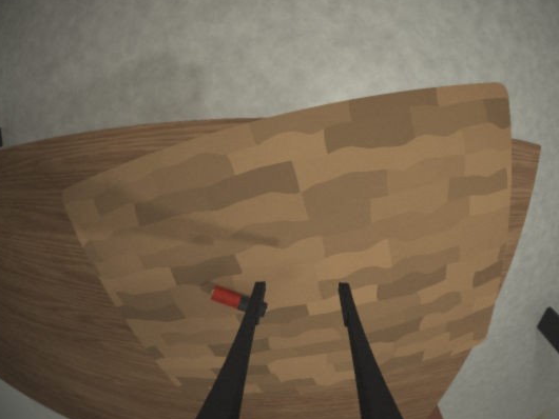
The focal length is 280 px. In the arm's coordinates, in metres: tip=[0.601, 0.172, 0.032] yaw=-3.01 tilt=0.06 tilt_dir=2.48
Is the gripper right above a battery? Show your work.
Battery: pixel (233, 299)
Going straight down, the gripper lands at: (300, 250)
Offset right in the picture ≈ -0.058 m
Offset up in the picture ≈ -0.044 m
Picture right, in the arm's axes = (cos(yaw), sin(yaw)) = (cos(-3.01), sin(-3.01)) = (-0.991, -0.131)
Picture up, in the arm's axes = (-sin(yaw), cos(yaw)) = (0.131, -0.991)
Move = offset right * picture right + offset up * picture up = -0.058 * (-0.991, -0.131) + (-0.044) * (0.131, -0.991) = (0.052, 0.051) m
Target = tip + move = (0.601, 0.172) + (0.052, 0.051) = (0.653, 0.223) m
Distance to move = sqrt(0.052^2 + 0.051^2) = 0.073 m
Lined up (within 0.02 m)? 0.073 >= 0.02, so no
